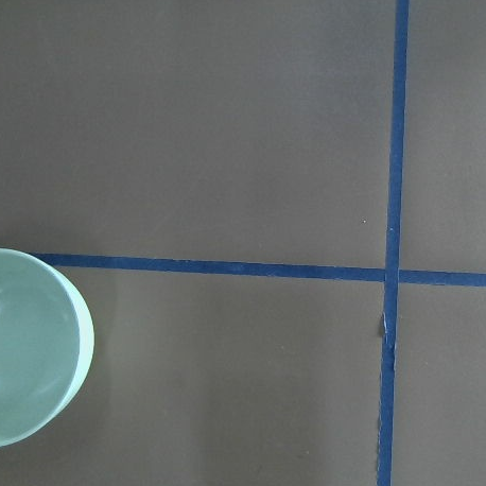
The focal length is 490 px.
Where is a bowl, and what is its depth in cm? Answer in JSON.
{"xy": [31, 332], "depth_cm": 38.8}
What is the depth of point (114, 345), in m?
0.389
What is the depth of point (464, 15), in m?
0.396
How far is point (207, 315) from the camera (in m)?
0.385
